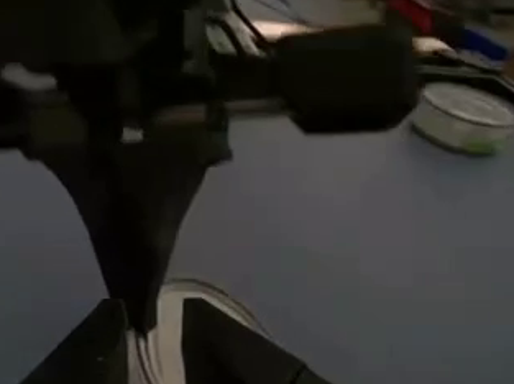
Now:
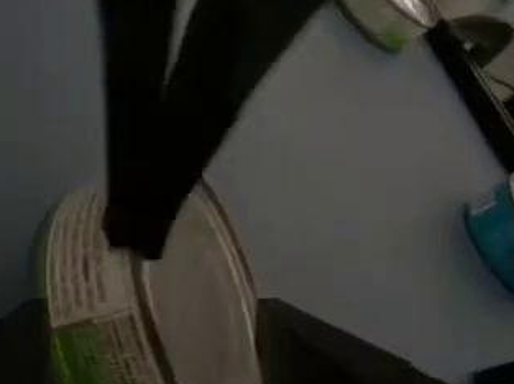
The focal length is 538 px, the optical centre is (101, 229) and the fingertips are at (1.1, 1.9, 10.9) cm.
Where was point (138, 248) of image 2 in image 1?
[135, 327]
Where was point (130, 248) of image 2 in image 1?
[133, 328]
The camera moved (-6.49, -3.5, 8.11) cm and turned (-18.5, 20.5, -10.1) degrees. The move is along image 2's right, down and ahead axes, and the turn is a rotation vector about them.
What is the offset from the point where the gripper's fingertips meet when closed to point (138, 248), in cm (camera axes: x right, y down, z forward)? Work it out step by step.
In image 1: (135, 327)
Lens distortion: small
Without the rotation = (135, 327) rotated by (18.5, -20.5, 10.1) degrees = (-65, 138)
Parallax in x = -65 - 138 = -203 px
Pixels from centre = -65 - 101 = -166 px
Depth = (focal length · move right - pixels from centre · move ahead) / parallax = (538 · (-6.49) - (-166) · 8.11) / (-203) = (-3491.62 - (-1346.26)) / (-203) = -2145.36 / (-203) = 10.6 cm
Right of the camera = (x - centre x) · depth / focal length = (138 - 101) · 10.6 / 538 = 0.7 cm
Down from the camera = (y - centre y) · depth / focal length = (248 - 229) · 10.6 / 538 = 0.4 cm
From the fingertips = (right, down, depth) - fingertips = (0.7, 0.4, 10.6) - (1.1, 1.9, 10.9) = (-0.4, -1.5, -0.3) cm
If I closed now, would that point be between the fingertips? maybe
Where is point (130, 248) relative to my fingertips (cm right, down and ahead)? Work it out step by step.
In image 1: (133, 328)
Lens distortion: small
Without the rotation = (133, 328) rotated by (18.5, -20.5, 10.1) degrees = (-68, 139)
Parallax in x = -68 - 130 = -198 px
Pixels from centre = -68 - 101 = -169 px
Depth = (focal length · move right - pixels from centre · move ahead) / parallax = (538 · (-6.49) - (-169) · 8.11) / (-198) = (-3491.62 - (-1370.59)) / (-198) = -2121.03 / (-198) = 10.7 cm
Right of the camera = (x - centre x) · depth / focal length = (130 - 101) · 10.7 / 538 = 0.6 cm
Down from the camera = (y - centre y) · depth / focal length = (248 - 229) · 10.7 / 538 = 0.4 cm
From the fingertips = (right, down, depth) - fingertips = (0.6, 0.4, 10.7) - (1.1, 1.9, 10.9) = (-0.5, -1.5, -0.2) cm
If I closed now, would that point be between the fingertips? maybe
